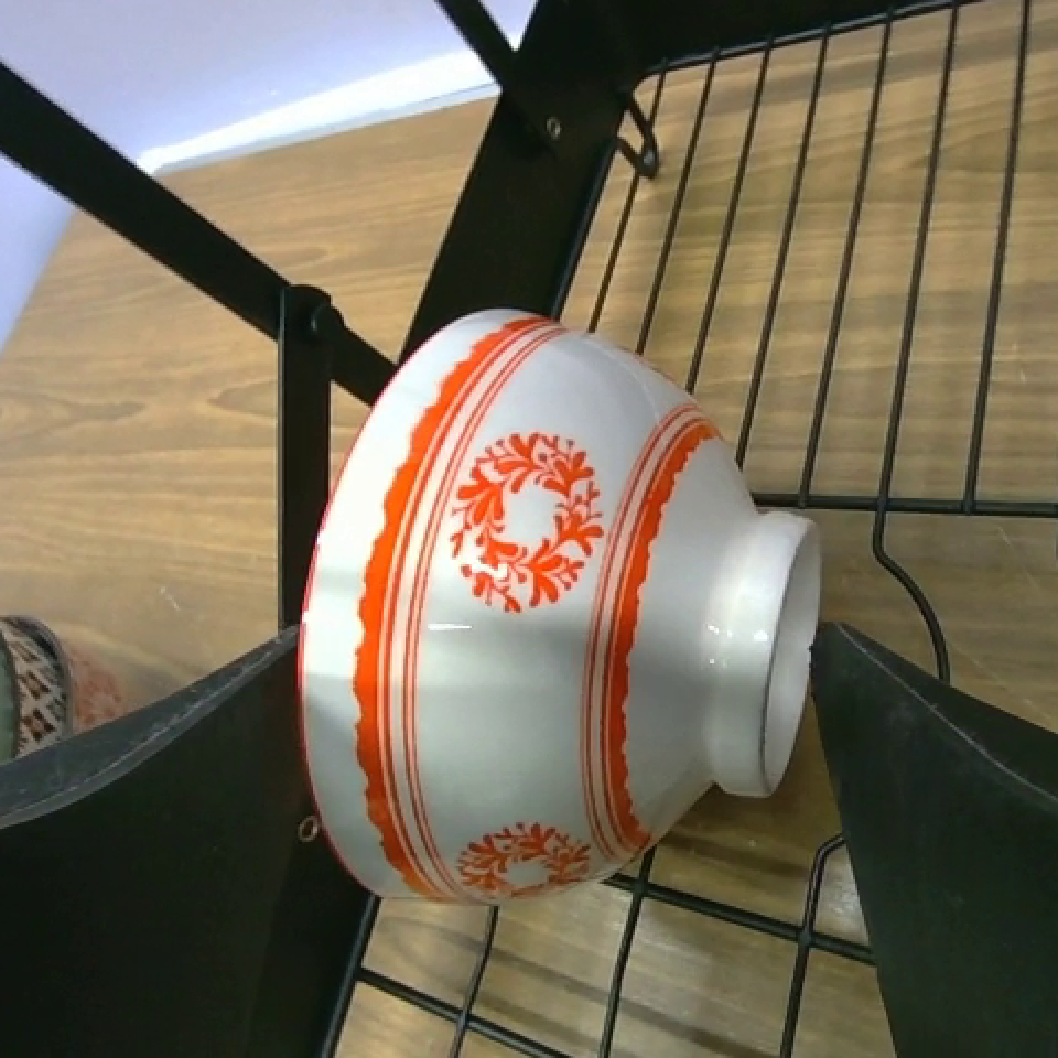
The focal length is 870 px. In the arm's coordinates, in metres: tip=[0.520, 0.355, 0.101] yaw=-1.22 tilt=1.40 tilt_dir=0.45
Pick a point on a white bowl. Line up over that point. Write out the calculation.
White bowl: at (558, 627)
Where the gripper would land: (565, 647)
Offset right in the picture ~ 0.013 m
Offset up in the picture ~ -0.007 m (as if seen from straight overhead; perspective puts the point's pixel above the landing spot)
Picture right, in the arm's axes = (cos(yaw), sin(yaw)) = (cos(-1.22), sin(-1.22)) = (0.344, -0.939)
Picture up, in the arm's axes = (-sin(yaw), cos(yaw)) = (0.939, 0.344)
Move = offset right * picture right + offset up * picture up = 0.013 * (0.344, -0.939) + (-0.007) * (0.939, 0.344) = (-0.002, -0.015) m
Target = tip + move = (0.520, 0.355) + (-0.002, -0.015) = (0.518, 0.340) m
Distance to move = sqrt((-0.002)**2 + (-0.015)**2) = 0.015 m
Already lined up (within 0.02 m)? 0.015 < 0.02, so yes
